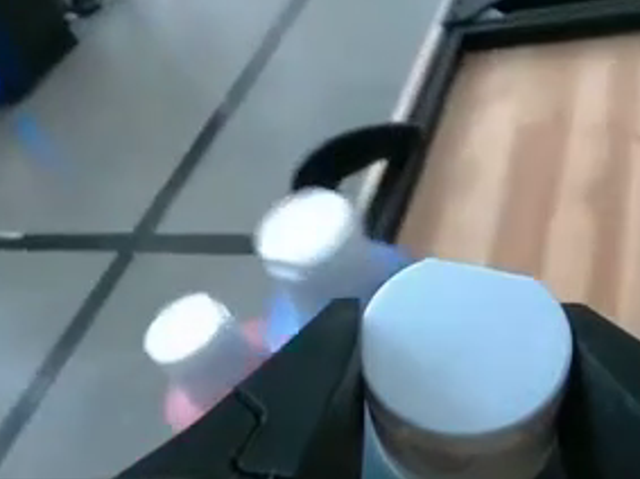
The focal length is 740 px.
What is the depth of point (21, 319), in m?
1.980
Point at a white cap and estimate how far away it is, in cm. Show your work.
Location: (466, 342)
Edges: (364, 367), (558, 402)
Apparent size = sqrt((558 - 364)^2 + (402 - 367)^2) = 197 px
Actual size ≈ 2.4 cm
Depth = focal length * actual size / apparent size = 740 * 2.4 / 197 = 9.0 cm
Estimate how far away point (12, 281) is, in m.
2.128
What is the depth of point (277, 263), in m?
0.190
